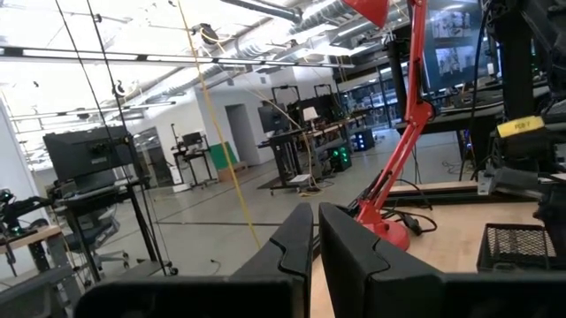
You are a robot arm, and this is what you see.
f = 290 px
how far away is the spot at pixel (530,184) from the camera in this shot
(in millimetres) The spot at pixel (530,184) is at a depth of 308 millimetres.
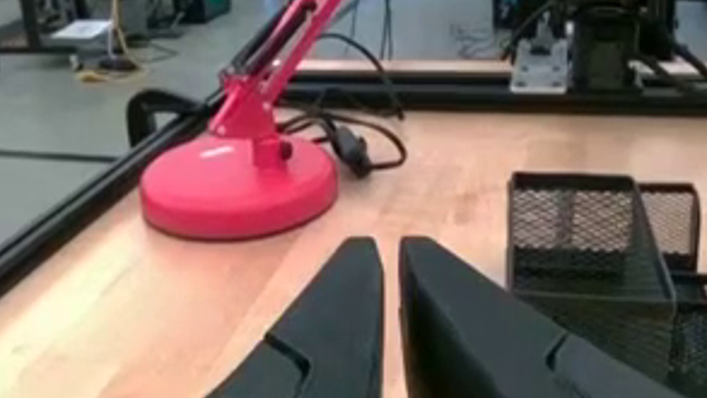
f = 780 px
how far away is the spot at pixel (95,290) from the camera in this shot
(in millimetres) The spot at pixel (95,290) is at a depth of 478 millimetres.
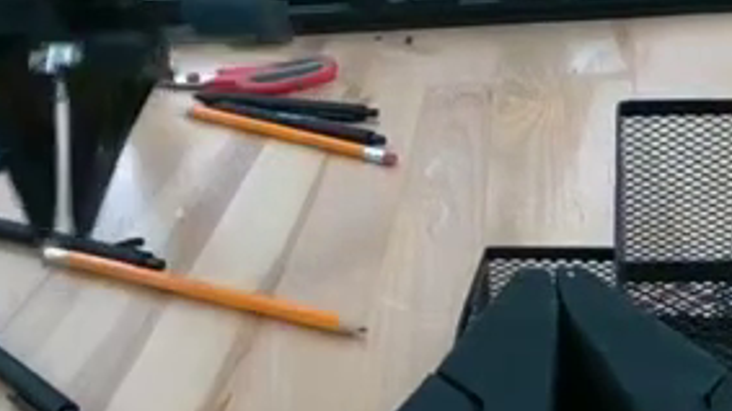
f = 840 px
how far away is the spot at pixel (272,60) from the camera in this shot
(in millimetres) The spot at pixel (272,60) is at a depth of 663 millimetres.
